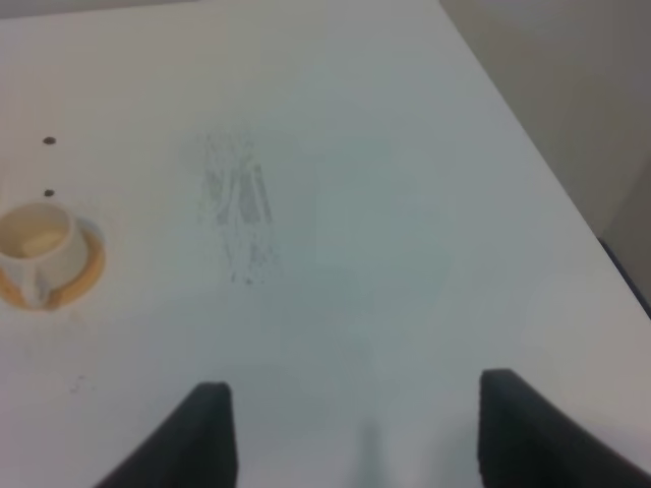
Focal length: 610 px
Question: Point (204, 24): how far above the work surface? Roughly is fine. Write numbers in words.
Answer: zero inches

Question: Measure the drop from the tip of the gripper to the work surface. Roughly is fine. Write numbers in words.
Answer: nine inches

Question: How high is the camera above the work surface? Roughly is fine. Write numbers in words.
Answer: thirteen inches

